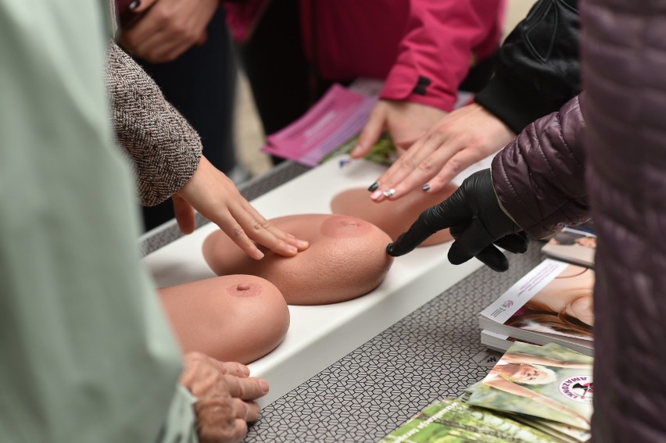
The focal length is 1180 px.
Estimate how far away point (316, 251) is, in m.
1.354
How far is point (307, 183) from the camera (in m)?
1.629
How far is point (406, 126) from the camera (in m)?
1.650
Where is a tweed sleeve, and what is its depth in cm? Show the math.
Location: (150, 130)
Opposite edges: (112, 43), (175, 191)
Size in pixels = sqrt((175 - 112)^2 + (191 - 43)^2) = 161 px
Actual size ≈ 17.2 cm
Depth = focal length * actual size / size in pixels = 1180 * 17.2 / 161 = 126.1 cm
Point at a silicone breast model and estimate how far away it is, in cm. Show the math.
Location: (319, 264)
Opposite edges: (205, 258), (392, 259)
Size in pixels = sqrt((392 - 205)^2 + (259 - 258)^2) = 187 px
Actual size ≈ 21.4 cm
Depth = focal length * actual size / size in pixels = 1180 * 21.4 / 187 = 135.0 cm
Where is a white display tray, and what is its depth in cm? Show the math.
Location: (321, 321)
Opposite edges: (150, 272), (471, 272)
Size in pixels = 471 - 150 = 321 px
Actual size ≈ 37.7 cm
Depth = focal length * actual size / size in pixels = 1180 * 37.7 / 321 = 138.6 cm
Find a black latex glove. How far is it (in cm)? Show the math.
Location: (467, 226)
Opposite edges: (386, 248), (516, 224)
Size in pixels = sqrt((516 - 386)^2 + (248 - 224)^2) = 132 px
Actual size ≈ 14.8 cm
Depth = focal length * actual size / size in pixels = 1180 * 14.8 / 132 = 132.3 cm
